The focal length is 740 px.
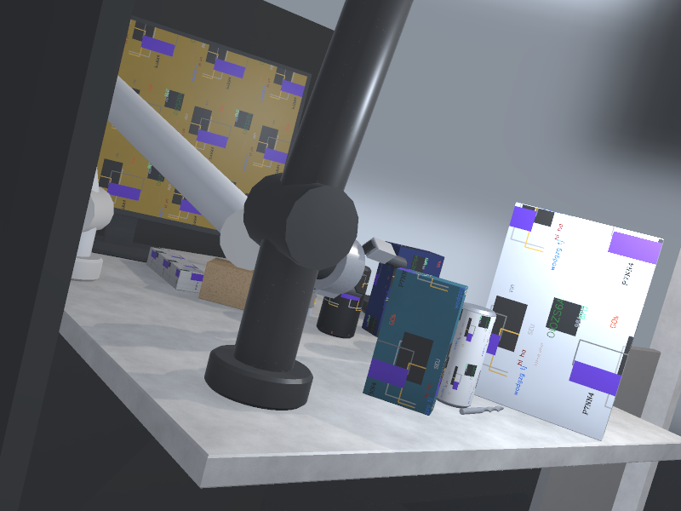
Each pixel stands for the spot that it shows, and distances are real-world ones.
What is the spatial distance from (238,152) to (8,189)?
969 mm

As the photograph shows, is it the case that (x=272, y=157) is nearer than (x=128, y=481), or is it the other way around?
(x=272, y=157)

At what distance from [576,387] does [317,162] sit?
50.9 cm

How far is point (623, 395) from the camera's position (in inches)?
100.34

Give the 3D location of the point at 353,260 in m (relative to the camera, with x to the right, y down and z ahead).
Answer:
(0.018, 0.006, 1.003)

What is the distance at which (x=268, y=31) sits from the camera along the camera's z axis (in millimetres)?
1701

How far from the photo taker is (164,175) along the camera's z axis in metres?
0.97

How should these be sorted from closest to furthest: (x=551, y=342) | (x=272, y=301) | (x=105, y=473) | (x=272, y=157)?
1. (x=272, y=301)
2. (x=551, y=342)
3. (x=272, y=157)
4. (x=105, y=473)

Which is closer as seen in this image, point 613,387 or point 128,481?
point 613,387

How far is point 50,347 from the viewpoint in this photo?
19.88 inches

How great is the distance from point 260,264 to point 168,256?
0.61 meters

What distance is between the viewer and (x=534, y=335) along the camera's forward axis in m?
1.04

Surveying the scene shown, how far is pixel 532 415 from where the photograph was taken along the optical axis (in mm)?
1036

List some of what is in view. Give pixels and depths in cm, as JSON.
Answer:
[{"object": "can", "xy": [466, 356], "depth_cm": 96.3}, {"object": "box", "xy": [414, 340], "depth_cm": 90.4}]

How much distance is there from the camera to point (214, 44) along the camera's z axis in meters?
1.48

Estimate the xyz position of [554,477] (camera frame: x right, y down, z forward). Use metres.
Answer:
(0.701, 0.726, 2.413)

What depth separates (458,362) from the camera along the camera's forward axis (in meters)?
0.97

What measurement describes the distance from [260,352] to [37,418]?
11.71 inches
